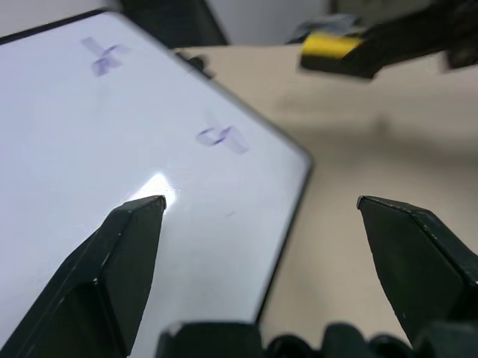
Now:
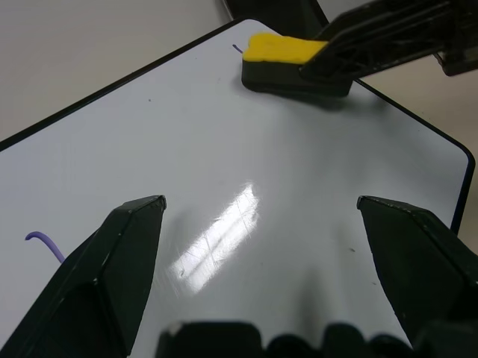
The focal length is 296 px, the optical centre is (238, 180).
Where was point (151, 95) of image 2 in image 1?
out of view
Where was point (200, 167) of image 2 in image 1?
[22, 179]
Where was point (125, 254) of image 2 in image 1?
on the gripper
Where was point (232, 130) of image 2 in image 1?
[69, 137]
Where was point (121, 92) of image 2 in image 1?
out of view
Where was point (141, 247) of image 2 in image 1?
on the gripper
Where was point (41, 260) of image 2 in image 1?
out of view
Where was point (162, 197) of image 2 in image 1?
on the gripper
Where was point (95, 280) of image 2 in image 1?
on the gripper
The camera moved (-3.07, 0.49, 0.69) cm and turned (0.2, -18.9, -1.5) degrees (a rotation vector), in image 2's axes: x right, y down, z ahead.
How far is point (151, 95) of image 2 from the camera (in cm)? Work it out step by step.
In image 1: out of view, so can't triangulate
Estimated depth ≈ 16.9 cm
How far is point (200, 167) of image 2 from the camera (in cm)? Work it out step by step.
In image 1: (22, 179)
Lens distortion: small
Without the rotation = (22, 179) rotated by (-0.2, 18.9, 1.5) degrees = (146, 176)
Parallax in x = 146 − 200 = -54 px
Pixels from centre = 146 − 238 = -92 px
Depth = (focal length × move right − pixels from centre × move ahead) ÷ parallax = (296 × (-3.07) − (-92) × 0.69) ÷ (-54) = (-908.72 − (-63.48)) ÷ (-54) = -845.24 ÷ (-54) = 15.7 cm
